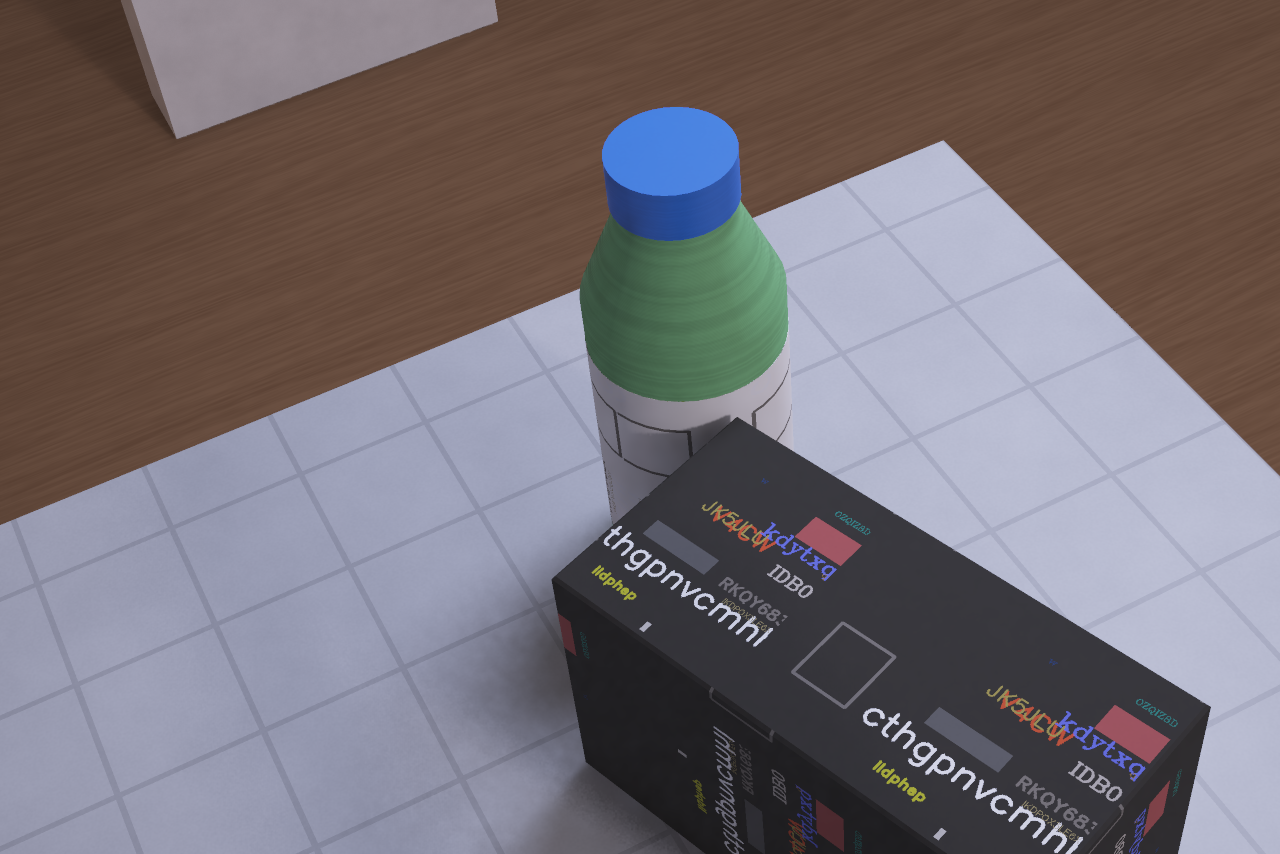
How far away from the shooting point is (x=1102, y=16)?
175.1 centimetres

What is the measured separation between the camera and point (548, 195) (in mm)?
1651

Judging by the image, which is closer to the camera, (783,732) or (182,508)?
(783,732)

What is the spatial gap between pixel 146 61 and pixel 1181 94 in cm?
87.8

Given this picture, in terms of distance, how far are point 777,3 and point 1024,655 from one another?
1456 millimetres

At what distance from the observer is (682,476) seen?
453 mm

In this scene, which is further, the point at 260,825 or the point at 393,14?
the point at 393,14

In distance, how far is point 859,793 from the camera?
0.394 m

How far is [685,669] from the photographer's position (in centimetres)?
41.7

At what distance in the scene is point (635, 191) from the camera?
0.428m

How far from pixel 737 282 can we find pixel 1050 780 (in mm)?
130

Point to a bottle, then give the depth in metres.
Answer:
(680, 303), 0.445 metres

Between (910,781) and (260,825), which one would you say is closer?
(910,781)

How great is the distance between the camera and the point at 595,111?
1.720 meters

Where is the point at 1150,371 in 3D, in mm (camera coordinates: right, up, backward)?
(144, 16, -564)

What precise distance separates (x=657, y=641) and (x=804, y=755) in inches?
1.65

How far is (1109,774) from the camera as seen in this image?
0.392 metres

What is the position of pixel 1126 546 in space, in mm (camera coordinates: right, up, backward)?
(127, -31, -523)
